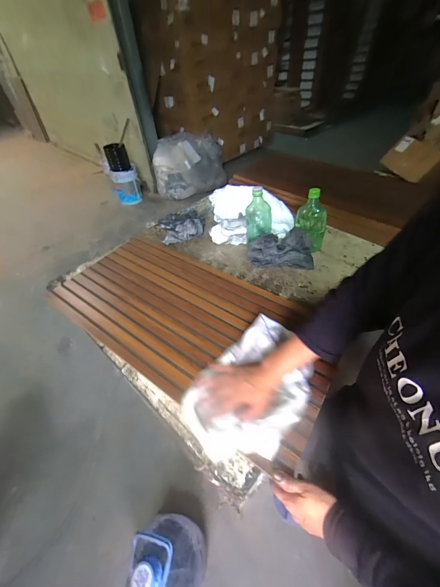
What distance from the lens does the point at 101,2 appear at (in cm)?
152.4

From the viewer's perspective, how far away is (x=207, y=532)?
3.115ft

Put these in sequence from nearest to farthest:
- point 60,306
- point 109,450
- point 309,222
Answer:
point 60,306, point 309,222, point 109,450

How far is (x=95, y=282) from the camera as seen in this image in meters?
0.732

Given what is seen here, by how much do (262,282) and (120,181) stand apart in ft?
7.794

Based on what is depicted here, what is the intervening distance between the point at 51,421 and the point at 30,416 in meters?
0.111

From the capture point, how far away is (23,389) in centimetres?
135.4

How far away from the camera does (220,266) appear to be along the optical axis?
77.6cm

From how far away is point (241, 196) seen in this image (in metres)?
0.997

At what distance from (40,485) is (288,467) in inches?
48.83

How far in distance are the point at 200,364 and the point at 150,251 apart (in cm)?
45.6

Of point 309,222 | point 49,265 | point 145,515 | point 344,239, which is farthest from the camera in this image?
point 49,265

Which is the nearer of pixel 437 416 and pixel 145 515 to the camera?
pixel 437 416

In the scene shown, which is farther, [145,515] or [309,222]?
[145,515]

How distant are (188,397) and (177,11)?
97.00 inches

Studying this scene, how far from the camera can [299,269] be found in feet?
2.501

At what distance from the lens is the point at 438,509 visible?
0.605ft

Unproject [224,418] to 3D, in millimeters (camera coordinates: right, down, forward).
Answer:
(9, 235, 452)

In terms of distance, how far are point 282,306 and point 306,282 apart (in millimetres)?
136

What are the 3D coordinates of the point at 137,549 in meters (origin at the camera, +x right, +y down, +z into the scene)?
(-0.212, 0.660, 0.623)

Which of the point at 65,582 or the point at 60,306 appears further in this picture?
the point at 65,582

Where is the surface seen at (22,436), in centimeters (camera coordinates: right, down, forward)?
(-98.5, 71.1, 120.2)

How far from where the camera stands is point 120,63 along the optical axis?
1817 mm
